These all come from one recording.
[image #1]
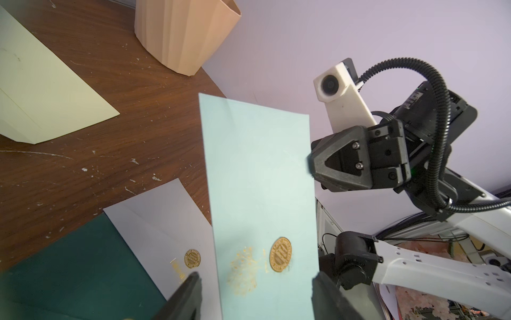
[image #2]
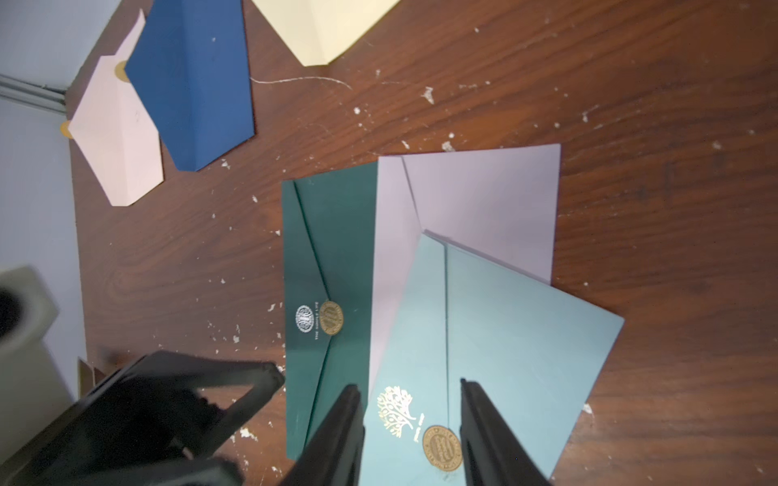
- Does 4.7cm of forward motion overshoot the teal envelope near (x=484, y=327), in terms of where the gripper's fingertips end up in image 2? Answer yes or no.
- no
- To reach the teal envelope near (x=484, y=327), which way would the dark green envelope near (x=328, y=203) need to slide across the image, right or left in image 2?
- right
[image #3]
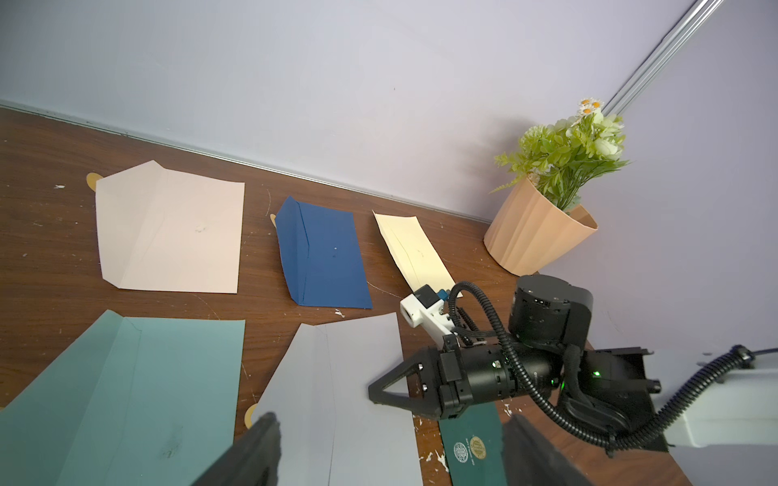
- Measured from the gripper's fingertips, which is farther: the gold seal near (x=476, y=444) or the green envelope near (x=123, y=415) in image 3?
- the gold seal
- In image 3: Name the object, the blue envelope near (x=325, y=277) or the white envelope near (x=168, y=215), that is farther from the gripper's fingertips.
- the white envelope
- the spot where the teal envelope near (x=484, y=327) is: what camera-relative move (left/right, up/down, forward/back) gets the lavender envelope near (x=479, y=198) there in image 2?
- right 0.1cm, down 7.4cm, back 0.8cm
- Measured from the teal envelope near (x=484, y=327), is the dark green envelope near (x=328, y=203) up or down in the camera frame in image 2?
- up
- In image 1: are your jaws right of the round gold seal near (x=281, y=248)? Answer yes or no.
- no
